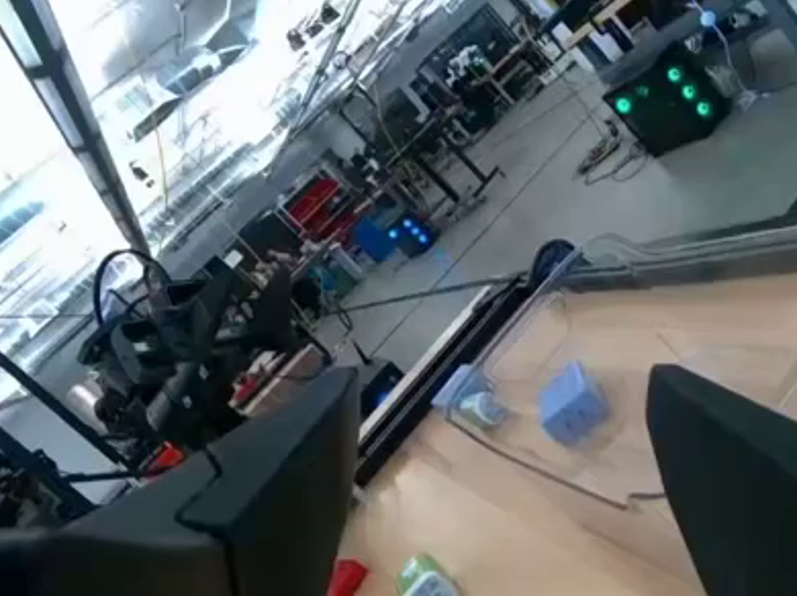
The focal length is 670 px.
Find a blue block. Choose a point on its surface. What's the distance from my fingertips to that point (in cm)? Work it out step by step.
Where the fingertips would meet: pixel (513, 394), depth: about 10.9 cm
Blue block: pixel (577, 411), depth: about 50.1 cm
Ahead = object depth - fingertip depth = 50.1 - 10.9 = 39.2 cm
Right of the fingertips: about 8.6 cm
Down from the fingertips: about 7.9 cm
Distance = sqrt(ahead^2 + right^2 + down^2) = sqrt(39.2^2 + 8.6^2 + 7.9^2) = 40.9 cm
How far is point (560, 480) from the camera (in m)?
0.445
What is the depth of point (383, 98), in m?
4.997
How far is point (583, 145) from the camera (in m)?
4.908
